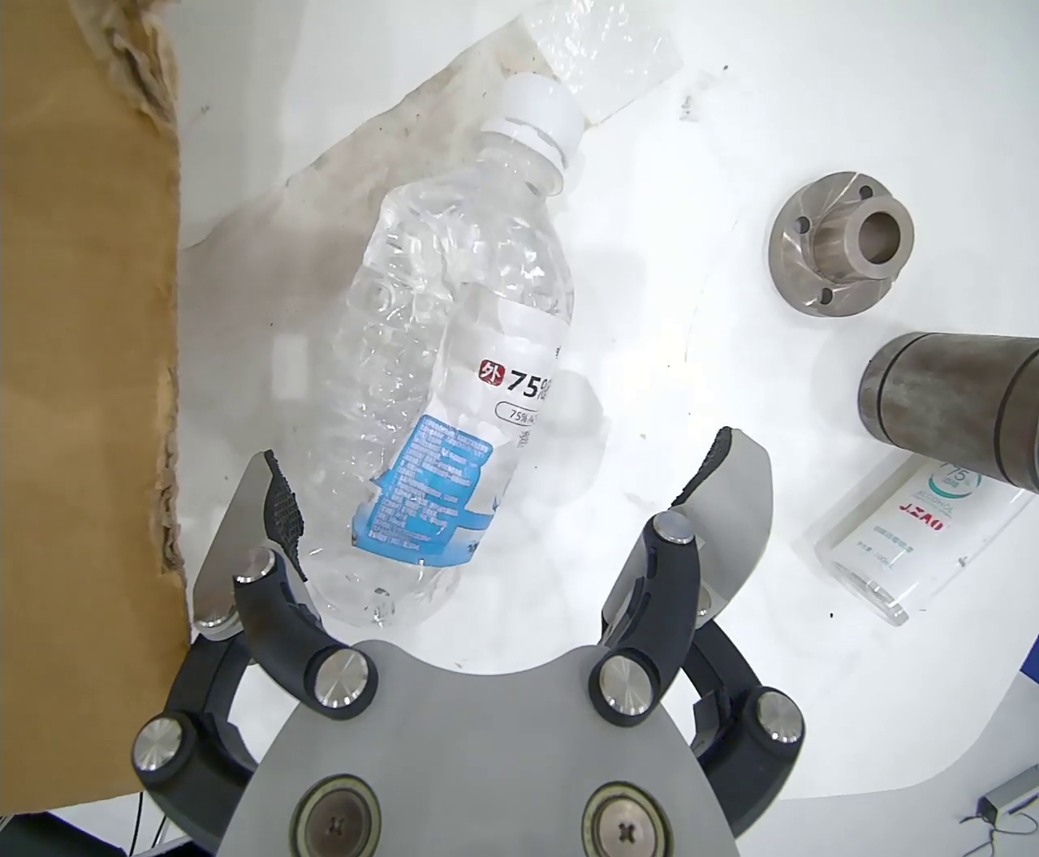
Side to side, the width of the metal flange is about 5.0 cm.
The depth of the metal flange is 13.3 cm.
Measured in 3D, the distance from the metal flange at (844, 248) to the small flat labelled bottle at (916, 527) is 12.3 cm.
